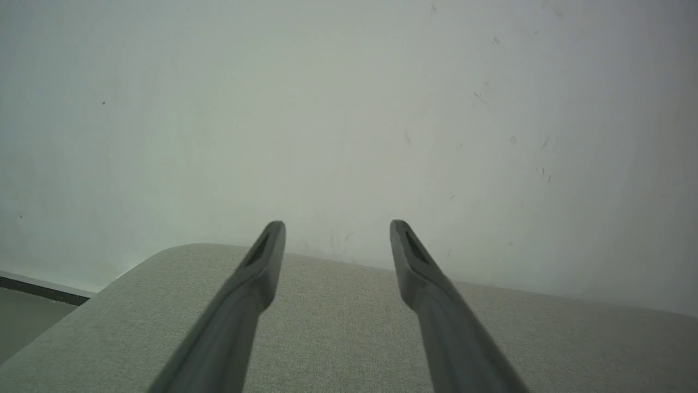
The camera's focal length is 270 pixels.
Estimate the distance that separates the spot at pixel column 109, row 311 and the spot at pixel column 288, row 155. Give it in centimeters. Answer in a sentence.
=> A string stretched from the spot at pixel column 109, row 311 to the spot at pixel column 288, row 155 would measure 36.9 cm.
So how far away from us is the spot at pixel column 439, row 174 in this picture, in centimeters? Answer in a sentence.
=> The spot at pixel column 439, row 174 has a depth from the camera of 55.1 cm.
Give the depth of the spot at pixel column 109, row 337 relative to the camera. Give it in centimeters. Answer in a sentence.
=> Along the camera's viewing axis, the spot at pixel column 109, row 337 is 27.7 cm out.
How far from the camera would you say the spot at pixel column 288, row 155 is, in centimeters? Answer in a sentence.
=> The camera is separated from the spot at pixel column 288, row 155 by 56.5 cm.
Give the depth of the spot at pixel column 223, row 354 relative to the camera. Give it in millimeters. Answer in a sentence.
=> Along the camera's viewing axis, the spot at pixel column 223, row 354 is 58 mm out.
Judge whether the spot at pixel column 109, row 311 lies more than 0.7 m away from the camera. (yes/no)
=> no
